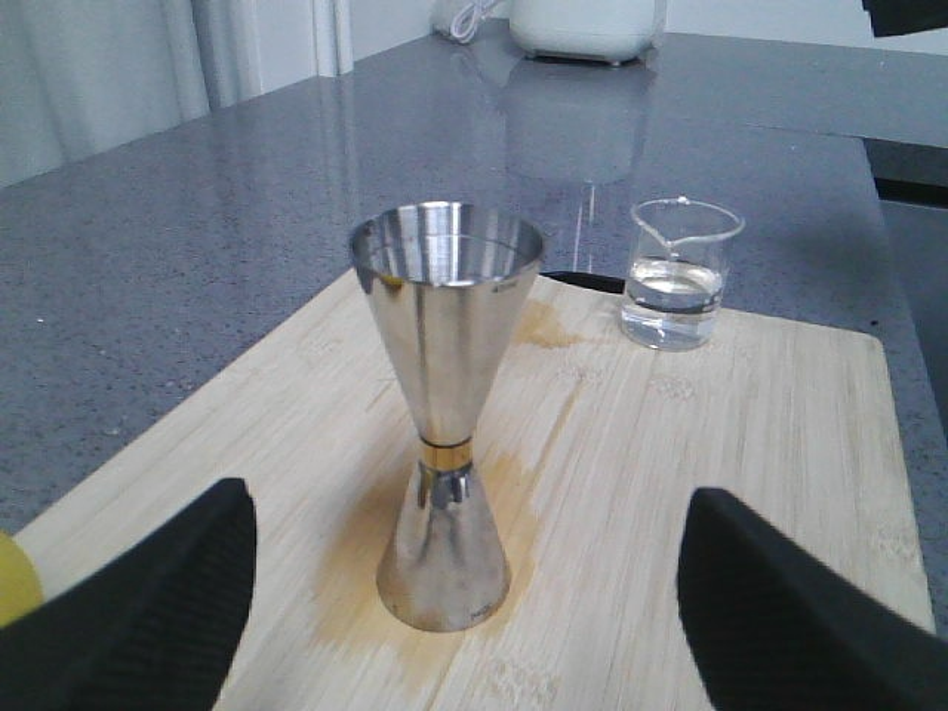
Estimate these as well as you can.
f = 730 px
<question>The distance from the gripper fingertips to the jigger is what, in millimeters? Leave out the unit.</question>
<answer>73</answer>
